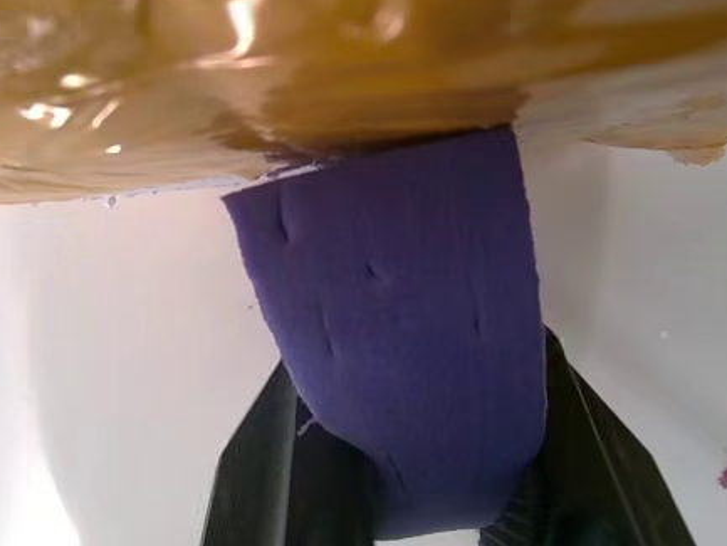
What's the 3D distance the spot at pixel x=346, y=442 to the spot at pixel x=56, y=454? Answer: I'd say 19.7 centimeters.
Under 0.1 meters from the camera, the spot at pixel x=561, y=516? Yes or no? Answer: Yes
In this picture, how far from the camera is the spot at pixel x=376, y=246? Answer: 5.8 centimeters from the camera.
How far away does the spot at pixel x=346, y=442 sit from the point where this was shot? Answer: That's 6.6 centimeters.
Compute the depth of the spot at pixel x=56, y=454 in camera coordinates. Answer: I'd say 22.6 centimeters.
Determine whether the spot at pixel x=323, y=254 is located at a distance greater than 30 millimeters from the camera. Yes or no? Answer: Yes
